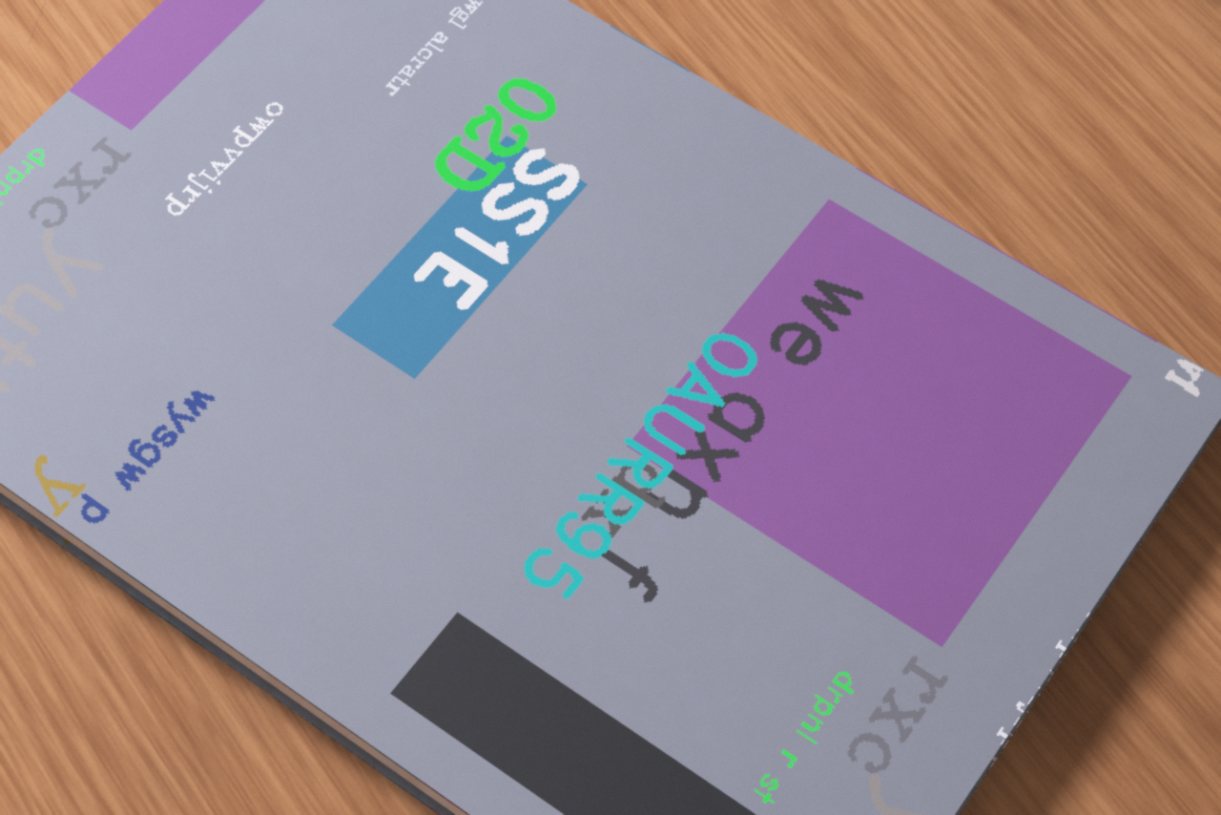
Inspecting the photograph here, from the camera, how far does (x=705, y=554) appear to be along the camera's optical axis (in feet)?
1.35

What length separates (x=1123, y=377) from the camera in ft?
1.42

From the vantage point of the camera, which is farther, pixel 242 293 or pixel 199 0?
pixel 199 0

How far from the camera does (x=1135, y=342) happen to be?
436 mm

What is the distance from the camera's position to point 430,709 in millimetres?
395

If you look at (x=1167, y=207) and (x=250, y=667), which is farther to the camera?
(x=1167, y=207)

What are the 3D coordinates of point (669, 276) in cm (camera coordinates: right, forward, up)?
(1.1, 44.1, 2.5)

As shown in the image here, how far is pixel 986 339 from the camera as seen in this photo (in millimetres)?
435

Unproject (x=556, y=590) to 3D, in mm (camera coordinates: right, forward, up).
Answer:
(-10, 407, -32)

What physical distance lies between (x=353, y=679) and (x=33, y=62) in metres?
0.16

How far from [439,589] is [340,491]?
0.03 metres

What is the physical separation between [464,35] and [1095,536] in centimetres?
16.3

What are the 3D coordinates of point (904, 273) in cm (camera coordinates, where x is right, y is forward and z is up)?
(5.7, 44.2, 2.6)

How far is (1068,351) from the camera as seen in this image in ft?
1.43

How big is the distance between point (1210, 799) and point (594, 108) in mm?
177

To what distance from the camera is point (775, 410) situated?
0.43m

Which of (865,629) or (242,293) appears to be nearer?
(865,629)

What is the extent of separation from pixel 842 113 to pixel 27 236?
16.6 centimetres

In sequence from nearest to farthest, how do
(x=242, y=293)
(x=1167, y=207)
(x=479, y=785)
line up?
(x=479, y=785) → (x=242, y=293) → (x=1167, y=207)

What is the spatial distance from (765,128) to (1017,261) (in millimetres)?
57

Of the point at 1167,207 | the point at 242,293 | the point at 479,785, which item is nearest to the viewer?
the point at 479,785

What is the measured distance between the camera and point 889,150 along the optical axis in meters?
0.47

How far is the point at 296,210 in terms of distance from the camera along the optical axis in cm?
44.6
